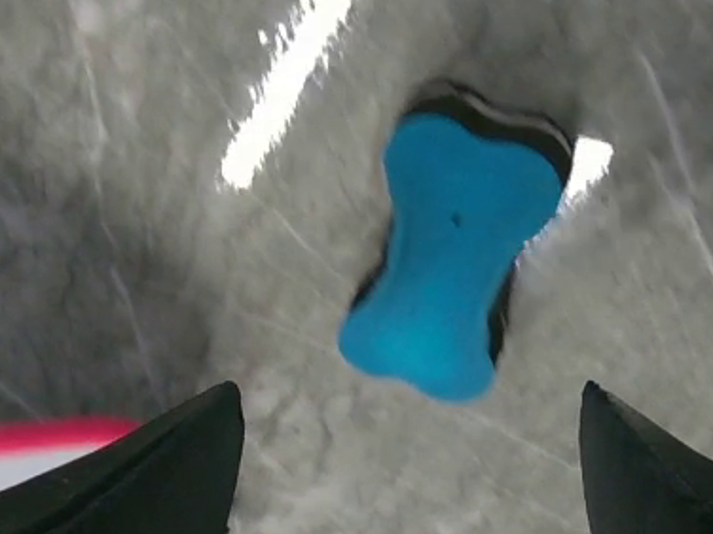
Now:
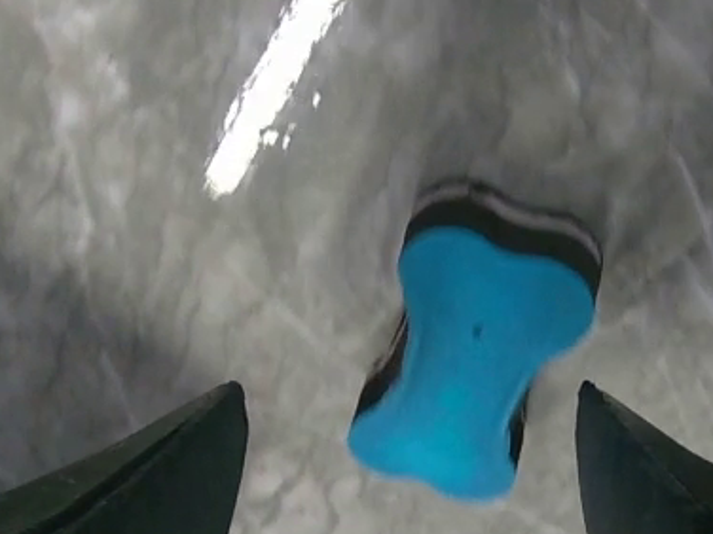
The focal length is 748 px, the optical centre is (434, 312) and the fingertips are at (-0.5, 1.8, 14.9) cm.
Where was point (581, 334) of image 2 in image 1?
[551, 218]
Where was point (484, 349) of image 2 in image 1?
[463, 238]
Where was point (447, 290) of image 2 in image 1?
[428, 178]
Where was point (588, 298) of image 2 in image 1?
[557, 183]
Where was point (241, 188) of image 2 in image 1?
[243, 94]
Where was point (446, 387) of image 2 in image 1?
[428, 278]
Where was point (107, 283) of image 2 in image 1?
[118, 193]
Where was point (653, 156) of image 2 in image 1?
[619, 56]
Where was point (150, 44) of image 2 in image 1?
out of view
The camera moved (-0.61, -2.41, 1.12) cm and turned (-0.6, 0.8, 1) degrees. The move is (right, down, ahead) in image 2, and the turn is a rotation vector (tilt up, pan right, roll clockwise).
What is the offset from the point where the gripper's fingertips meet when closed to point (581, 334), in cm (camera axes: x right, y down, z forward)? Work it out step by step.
In image 1: (551, 218)
Lens distortion: small
With the camera's turn undone = (551, 218) rotated by (0.6, -0.8, -1) degrees = (539, 208)
Shift in y = 208 - 334 = -126 px
Pixels from centre = 208 - 312 = -104 px
Depth = (focal length · move down - pixels from centre · move ahead) / shift = (748 · (-2.41) - (-104) · 1.12) / (-126) = (-1802.68 - (-116.48)) / (-126) = -1686.2 / (-126) = 13.4 cm
Right of the camera = (x - centre x) · depth / focal length = (581 - 434) · 13.4 / 748 = 2.6 cm
Down from the camera = (y - centre y) · depth / focal length = (334 - 312) · 13.4 / 748 = 0.4 cm
From the fingertips = (right, down, depth) - fingertips = (2.6, 0.4, 13.4) - (-0.5, 1.8, 14.9) = (3.1, -1.4, -1.5) cm
Would closing now pinch that exact spot? no
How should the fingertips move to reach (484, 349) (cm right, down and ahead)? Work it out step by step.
In image 1: (463, 238)
Lens distortion: small
With the camera's turn undone = (463, 238) rotated by (0.6, -0.8, -1) degrees = (451, 230)
Shift in y = 230 - 349 = -119 px
Pixels from centre = 230 - 312 = -82 px
Depth = (focal length · move down - pixels from centre · move ahead) / shift = (748 · (-2.41) - (-82) · 1.12) / (-119) = (-1802.68 - (-91.84)) / (-119) = -1710.84 / (-119) = 14.4 cm
Right of the camera = (x - centre x) · depth / focal length = (484 - 434) · 14.4 / 748 = 1.0 cm
Down from the camera = (y - centre y) · depth / focal length = (349 - 312) · 14.4 / 748 = 0.7 cm
From the fingertips = (right, down, depth) - fingertips = (1.0, 0.7, 14.4) - (-0.5, 1.8, 14.9) = (1.5, -1.1, -0.5) cm
Would closing now pinch that exact spot? maybe
